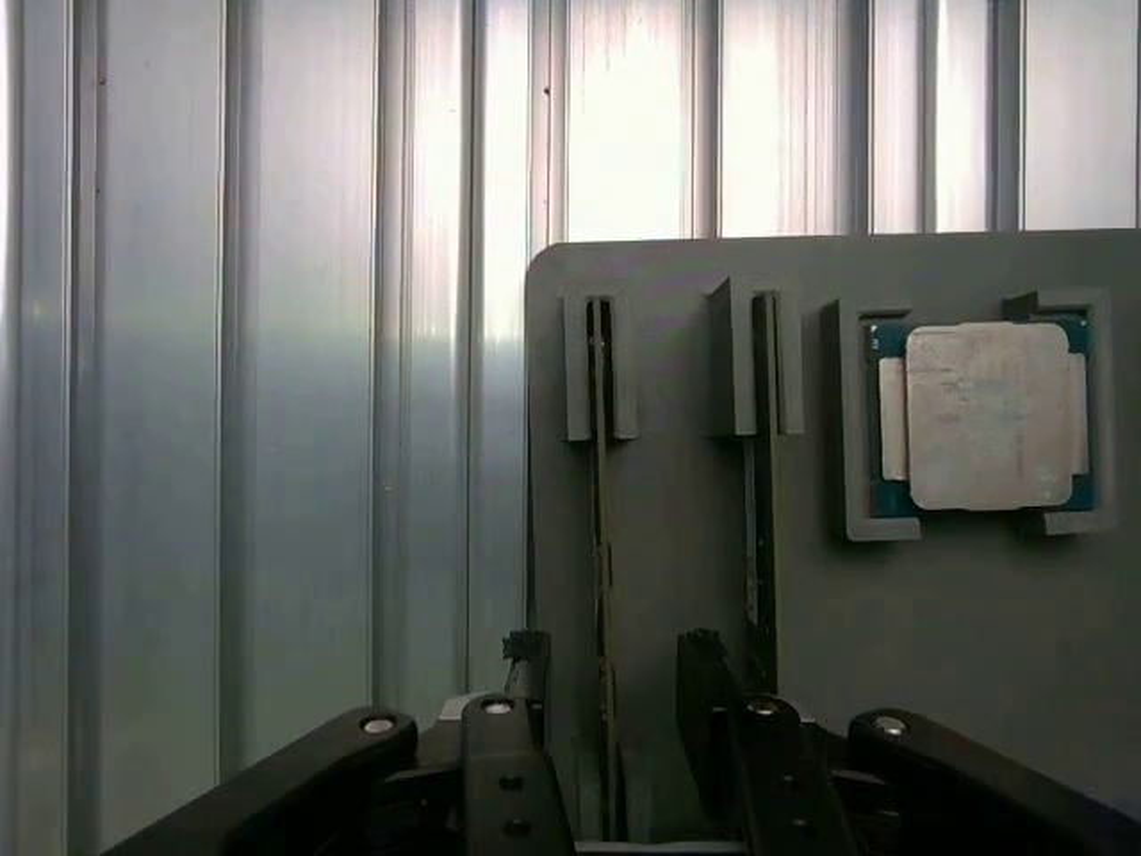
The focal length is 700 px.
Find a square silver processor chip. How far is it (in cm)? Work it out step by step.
Location: (992, 423)
Endpoints: (992, 323), (992, 509)
Apparent size = 509 - 323 = 186 px
Real size: about 4.3 cm
Depth = focal length * real size / apparent size = 700 * 4.3 / 186 = 16.2 cm
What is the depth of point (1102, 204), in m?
0.181
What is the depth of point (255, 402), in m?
0.181
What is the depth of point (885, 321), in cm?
16.4
